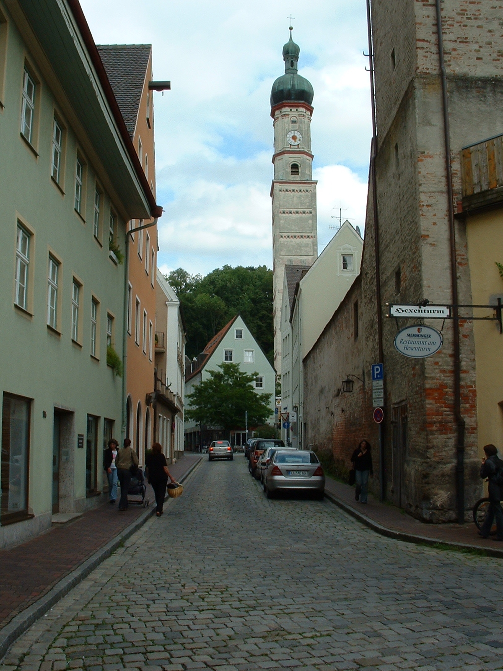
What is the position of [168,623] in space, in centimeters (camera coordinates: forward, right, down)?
(664, -75, 261)

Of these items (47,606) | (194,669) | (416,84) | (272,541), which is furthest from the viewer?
(416,84)

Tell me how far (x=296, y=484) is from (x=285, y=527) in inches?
220

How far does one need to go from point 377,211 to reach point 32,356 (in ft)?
32.3

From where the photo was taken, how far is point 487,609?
22.7ft

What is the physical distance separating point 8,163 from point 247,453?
33.5 m

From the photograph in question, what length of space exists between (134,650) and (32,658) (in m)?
0.77

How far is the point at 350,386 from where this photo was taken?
71.5 feet

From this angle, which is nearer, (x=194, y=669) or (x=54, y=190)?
(x=194, y=669)

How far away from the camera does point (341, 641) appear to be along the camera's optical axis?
19.5 feet

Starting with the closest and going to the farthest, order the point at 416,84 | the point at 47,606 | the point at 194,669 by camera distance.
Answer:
the point at 194,669, the point at 47,606, the point at 416,84

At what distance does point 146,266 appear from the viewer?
2695 centimetres

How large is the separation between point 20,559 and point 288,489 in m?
10.7

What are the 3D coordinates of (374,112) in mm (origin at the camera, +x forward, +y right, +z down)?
(18750, 3139, -5704)

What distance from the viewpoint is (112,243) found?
762 inches

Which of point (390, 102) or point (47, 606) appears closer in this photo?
point (47, 606)

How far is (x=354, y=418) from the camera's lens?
22531 millimetres

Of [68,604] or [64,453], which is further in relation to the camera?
[64,453]

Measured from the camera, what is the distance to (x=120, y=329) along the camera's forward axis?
2028 centimetres

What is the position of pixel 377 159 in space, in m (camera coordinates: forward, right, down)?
(18.22, 3.12, -4.38)

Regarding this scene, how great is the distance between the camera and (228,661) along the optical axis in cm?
541

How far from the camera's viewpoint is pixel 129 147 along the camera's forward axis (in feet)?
55.8

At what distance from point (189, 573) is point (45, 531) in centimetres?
440
